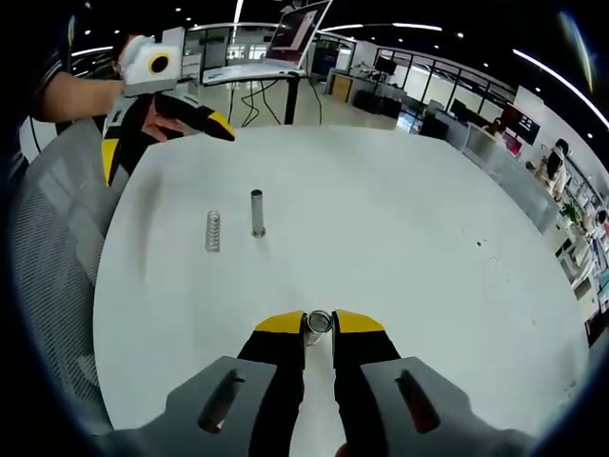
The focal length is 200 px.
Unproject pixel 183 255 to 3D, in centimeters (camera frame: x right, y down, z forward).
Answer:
(-14.1, 3.3, 18.7)

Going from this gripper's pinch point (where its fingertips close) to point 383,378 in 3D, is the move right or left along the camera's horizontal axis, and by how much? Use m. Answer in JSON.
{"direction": "right", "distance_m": 0.018}

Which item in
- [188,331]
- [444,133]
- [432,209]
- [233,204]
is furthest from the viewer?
[444,133]

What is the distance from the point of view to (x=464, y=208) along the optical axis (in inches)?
14.04

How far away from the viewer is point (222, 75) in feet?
1.177

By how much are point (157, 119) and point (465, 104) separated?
6.052 metres

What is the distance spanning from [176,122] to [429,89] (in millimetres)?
6117

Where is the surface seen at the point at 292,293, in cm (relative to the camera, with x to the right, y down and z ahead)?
(-1.8, 6.4, 18.2)

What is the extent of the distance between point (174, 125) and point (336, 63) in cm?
614.9

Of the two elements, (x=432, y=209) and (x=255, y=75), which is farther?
(x=255, y=75)

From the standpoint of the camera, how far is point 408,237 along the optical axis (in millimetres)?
260

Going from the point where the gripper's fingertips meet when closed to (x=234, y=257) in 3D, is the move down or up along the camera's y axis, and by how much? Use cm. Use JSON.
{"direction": "up", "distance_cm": 2.8}

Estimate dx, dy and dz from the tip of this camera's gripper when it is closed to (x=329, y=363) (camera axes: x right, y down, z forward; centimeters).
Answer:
(1.1, 5.3, 1.4)

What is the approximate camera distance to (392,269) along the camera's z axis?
0.714 ft

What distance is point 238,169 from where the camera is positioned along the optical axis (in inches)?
12.35

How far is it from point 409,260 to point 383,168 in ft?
0.776

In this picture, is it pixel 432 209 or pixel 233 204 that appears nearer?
pixel 233 204

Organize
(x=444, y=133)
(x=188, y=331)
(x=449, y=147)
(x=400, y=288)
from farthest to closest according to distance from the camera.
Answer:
(x=444, y=133), (x=449, y=147), (x=400, y=288), (x=188, y=331)

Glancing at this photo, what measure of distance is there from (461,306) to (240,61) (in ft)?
18.975

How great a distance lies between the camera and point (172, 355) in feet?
0.377

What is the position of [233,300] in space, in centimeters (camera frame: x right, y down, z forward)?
(-7.2, 6.9, 16.7)

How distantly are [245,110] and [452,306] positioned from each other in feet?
9.317

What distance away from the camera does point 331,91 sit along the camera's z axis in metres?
4.516

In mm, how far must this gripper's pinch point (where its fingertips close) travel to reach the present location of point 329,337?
49

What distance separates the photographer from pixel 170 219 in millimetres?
218

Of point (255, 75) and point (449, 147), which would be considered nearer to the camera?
point (255, 75)

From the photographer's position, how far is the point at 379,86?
396.6 centimetres
